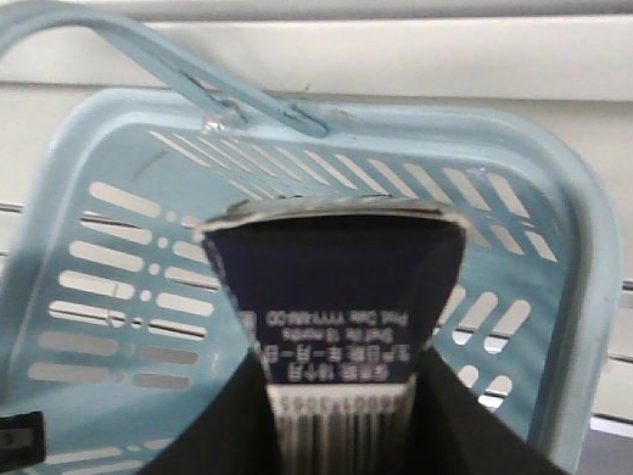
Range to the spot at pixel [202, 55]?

22.6 cm

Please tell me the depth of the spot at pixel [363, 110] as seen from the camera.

21.4 cm

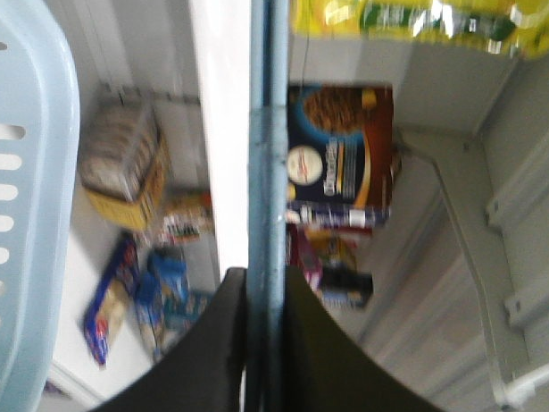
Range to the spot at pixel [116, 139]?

63.9 cm

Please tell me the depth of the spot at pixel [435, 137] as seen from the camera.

67.4 cm

